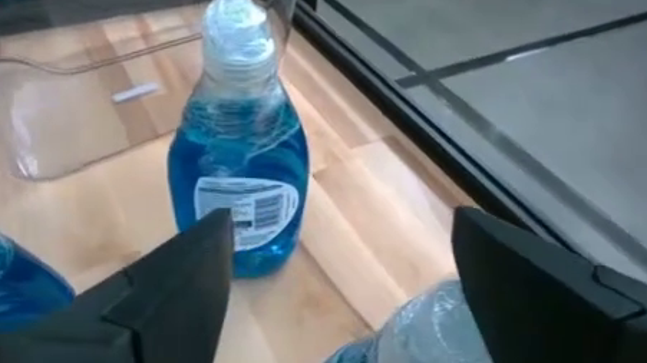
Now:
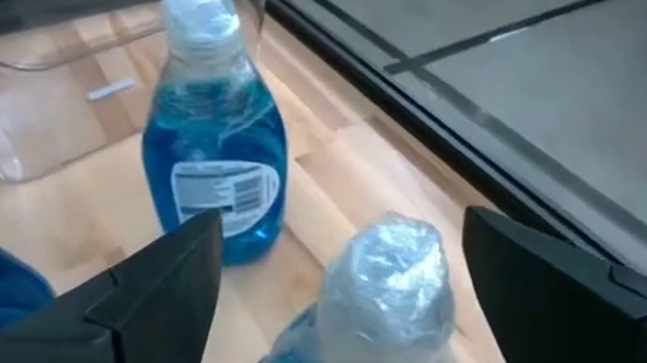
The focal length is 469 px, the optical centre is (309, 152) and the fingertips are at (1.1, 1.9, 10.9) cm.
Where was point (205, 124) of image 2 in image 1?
[233, 142]
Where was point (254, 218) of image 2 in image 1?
[271, 234]
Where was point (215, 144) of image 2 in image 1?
[241, 162]
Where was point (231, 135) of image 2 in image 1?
[257, 155]
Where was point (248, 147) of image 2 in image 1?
[272, 166]
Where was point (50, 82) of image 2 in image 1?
[78, 84]
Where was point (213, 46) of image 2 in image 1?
[247, 69]
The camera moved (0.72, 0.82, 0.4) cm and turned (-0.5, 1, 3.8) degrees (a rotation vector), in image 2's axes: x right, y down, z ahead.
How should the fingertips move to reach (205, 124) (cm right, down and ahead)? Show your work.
Same point in image 1: (233, 142)
Lens distortion: small
Without the rotation = (233, 142) rotated by (0.5, -1, -3.8) degrees = (224, 143)
Shift in x = 224 - 205 = 19 px
Pixels from centre = 224 - 309 = -85 px
Depth = (focal length · move right - pixels from centre · move ahead) / shift = (469 · 0.72 - (-85) · 0.4) / 19 = (337.68 - (-34)) / 19 = 371.68 / 19 = 19.6 cm
Right of the camera = (x - centre x) · depth / focal length = (205 - 309) · 19.6 / 469 = -4.3 cm
Down from the camera = (y - centre y) · depth / focal length = (124 - 152) · 19.6 / 469 = -1.2 cm
Offset = (right, down, depth) - fingertips = (-4.3, -1.2, 19.6) - (1.1, 1.9, 10.9) = (-5.4, -3.1, 8.7) cm
Between the fingers? no
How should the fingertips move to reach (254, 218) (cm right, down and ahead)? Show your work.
Same point in image 1: (271, 234)
Lens distortion: small, but the point shifts too little to triangulate reliably
Depth ≈ 25.7 cm
Right of the camera = (x - centre x) · depth / focal length = (254 - 309) · 25.7 / 469 = -3.0 cm
Down from the camera = (y - centre y) · depth / focal length = (218 - 152) · 25.7 / 469 = 3.6 cm
Offset = (right, down, depth) - fingertips = (-3.0, 3.6, 25.7) - (1.1, 1.9, 10.9) = (-4.1, 1.7, 14.8) cm
Between the fingers? no
